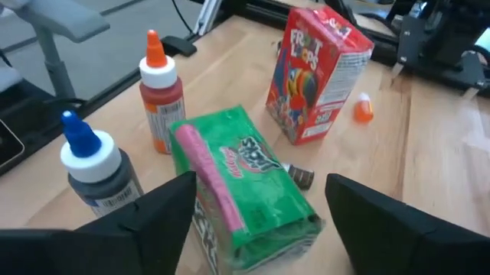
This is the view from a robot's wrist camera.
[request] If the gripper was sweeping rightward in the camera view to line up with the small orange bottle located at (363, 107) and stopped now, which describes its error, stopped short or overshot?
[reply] stopped short
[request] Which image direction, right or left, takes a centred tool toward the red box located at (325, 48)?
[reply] right
